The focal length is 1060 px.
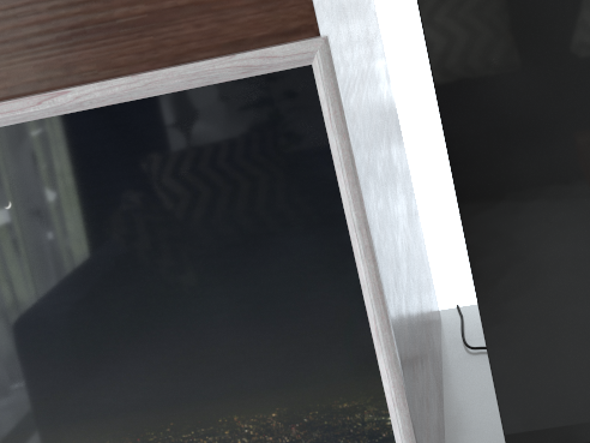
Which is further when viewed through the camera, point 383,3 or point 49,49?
point 383,3

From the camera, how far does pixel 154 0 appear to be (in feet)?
3.46

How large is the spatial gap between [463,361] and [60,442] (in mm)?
817

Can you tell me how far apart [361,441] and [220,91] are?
411mm

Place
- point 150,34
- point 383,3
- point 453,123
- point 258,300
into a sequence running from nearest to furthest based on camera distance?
point 150,34 < point 258,300 < point 453,123 < point 383,3

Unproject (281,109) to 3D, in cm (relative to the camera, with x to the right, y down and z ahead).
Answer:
(-1, -11, 107)

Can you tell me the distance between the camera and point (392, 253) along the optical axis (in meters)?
1.36

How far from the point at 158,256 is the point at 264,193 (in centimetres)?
13

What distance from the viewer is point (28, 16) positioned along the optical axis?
3.53 feet

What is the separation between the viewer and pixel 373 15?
174cm

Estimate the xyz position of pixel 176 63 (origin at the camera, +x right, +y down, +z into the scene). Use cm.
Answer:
(-12, -16, 108)

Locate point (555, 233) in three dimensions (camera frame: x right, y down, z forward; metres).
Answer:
(0.31, 0.01, 1.25)

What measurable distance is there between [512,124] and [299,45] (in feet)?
1.01

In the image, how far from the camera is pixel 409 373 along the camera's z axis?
1.30 meters

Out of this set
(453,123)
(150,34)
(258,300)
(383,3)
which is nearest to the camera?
(150,34)

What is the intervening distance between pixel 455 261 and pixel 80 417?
166 centimetres

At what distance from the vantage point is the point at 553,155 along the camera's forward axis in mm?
1219

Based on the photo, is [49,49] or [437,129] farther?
[437,129]

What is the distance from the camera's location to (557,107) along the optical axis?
120 centimetres

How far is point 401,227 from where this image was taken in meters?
1.54

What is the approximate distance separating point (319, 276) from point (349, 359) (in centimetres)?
10

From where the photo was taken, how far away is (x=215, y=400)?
118 cm

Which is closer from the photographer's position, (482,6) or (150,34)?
(150,34)
